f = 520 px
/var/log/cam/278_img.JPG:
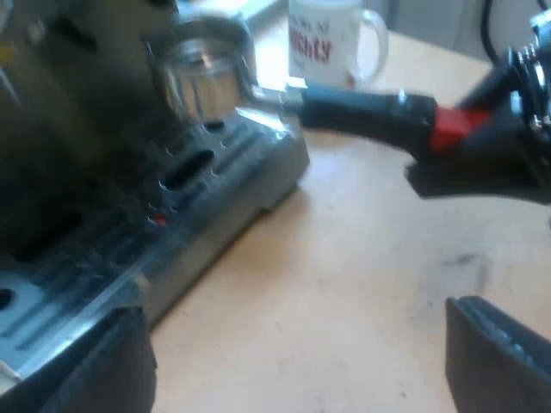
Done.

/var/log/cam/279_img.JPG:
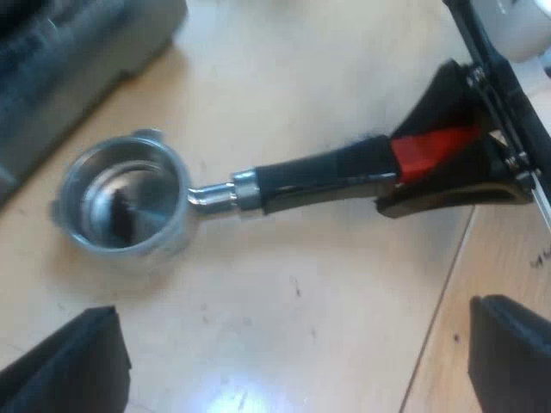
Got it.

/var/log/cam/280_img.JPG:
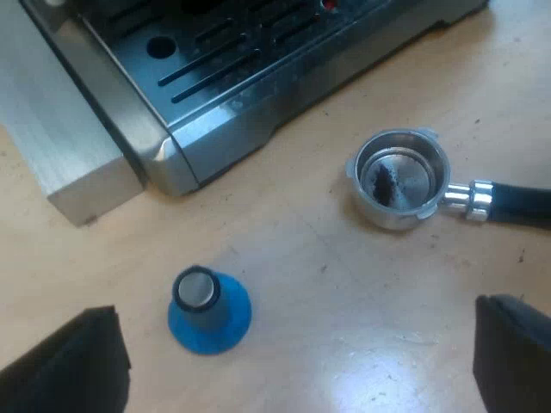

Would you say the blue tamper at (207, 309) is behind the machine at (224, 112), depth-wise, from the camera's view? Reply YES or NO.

NO

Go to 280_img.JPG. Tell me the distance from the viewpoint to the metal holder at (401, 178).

34.0 cm

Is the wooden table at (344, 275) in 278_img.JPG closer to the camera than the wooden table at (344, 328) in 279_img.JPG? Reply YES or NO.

NO

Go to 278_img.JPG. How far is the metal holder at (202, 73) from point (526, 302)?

29.5 cm

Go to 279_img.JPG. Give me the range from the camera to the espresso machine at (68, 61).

29.3 cm

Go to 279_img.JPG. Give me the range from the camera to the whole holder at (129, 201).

27.1 cm

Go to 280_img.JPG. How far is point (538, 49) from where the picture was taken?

40.5 cm

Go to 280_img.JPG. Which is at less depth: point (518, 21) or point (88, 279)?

Point (88, 279)

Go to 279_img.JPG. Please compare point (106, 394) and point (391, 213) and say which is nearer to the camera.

Point (106, 394)

